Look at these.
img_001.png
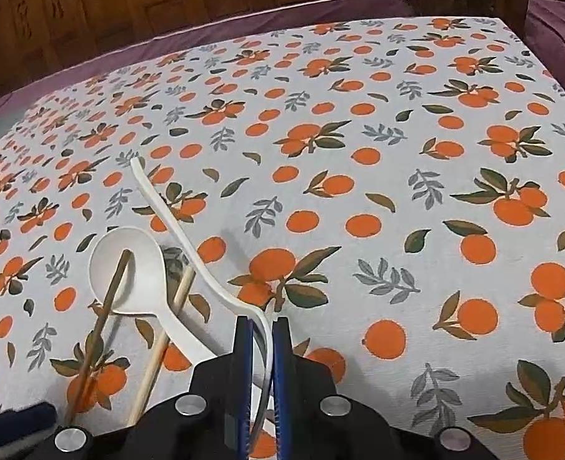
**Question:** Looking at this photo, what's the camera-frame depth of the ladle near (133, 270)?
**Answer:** I'd say 0.230 metres.

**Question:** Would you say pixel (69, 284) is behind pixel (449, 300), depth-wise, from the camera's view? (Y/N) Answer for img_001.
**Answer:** Y.

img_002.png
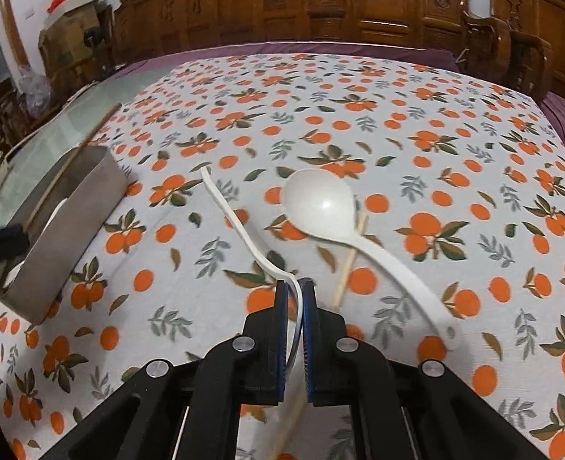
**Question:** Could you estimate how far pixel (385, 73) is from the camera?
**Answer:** 0.404 metres from the camera.

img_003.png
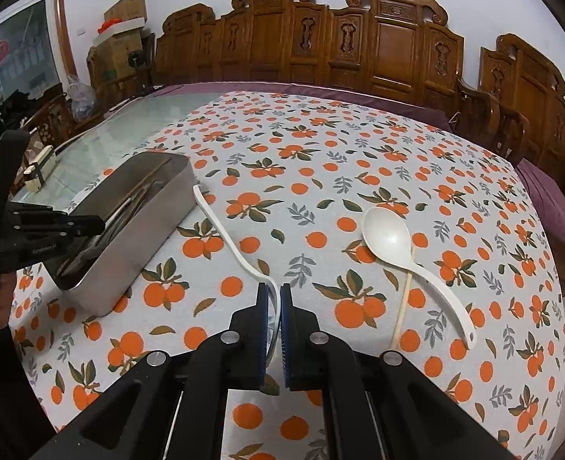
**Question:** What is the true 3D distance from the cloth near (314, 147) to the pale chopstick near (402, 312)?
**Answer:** Best guess: 0.284 metres.

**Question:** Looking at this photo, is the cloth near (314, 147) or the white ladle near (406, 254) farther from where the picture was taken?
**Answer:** I'd go with the cloth.

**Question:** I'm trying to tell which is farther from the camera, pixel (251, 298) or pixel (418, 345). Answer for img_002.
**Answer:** Pixel (251, 298) sits farther back.

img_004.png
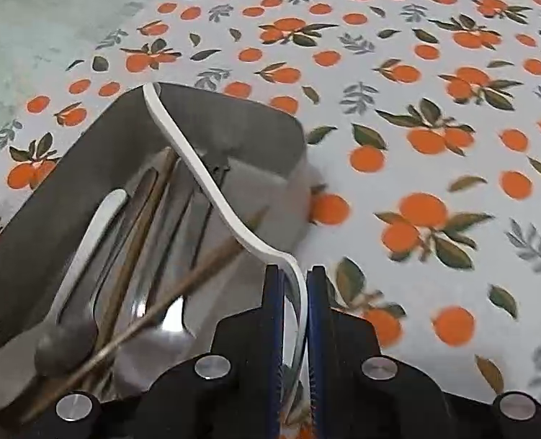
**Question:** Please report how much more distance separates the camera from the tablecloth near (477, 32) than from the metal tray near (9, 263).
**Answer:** I'd say 0.128 metres.

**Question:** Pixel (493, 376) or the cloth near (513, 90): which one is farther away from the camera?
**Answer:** That's the cloth near (513, 90).

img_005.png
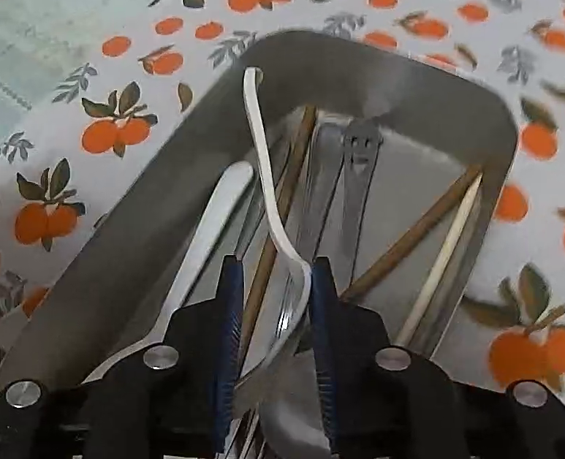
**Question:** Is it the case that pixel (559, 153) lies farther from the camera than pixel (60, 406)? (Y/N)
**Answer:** Y.

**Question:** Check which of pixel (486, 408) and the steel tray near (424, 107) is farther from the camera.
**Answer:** The farther one is the steel tray near (424, 107).

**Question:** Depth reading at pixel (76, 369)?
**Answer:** Looks like 0.173 metres.

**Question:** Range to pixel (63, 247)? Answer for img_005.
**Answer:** Its depth is about 0.219 metres.

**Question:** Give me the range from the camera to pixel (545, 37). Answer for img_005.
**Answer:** Estimated at 0.237 metres.

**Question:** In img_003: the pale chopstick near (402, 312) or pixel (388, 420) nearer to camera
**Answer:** It's pixel (388, 420).

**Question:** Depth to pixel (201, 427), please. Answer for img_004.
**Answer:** About 0.070 metres.

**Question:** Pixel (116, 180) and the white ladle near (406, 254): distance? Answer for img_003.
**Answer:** About 0.368 metres, straight-line.

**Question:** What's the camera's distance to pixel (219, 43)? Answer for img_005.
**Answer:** Around 0.272 metres.

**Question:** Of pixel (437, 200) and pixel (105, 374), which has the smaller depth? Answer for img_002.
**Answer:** pixel (105, 374)

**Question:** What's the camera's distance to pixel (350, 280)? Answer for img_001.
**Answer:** Depth: 0.208 metres.

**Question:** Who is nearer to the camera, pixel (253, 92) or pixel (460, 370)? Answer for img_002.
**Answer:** Pixel (460, 370) is closer to the camera.

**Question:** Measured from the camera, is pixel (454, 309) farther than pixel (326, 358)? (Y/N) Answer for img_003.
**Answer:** Y.

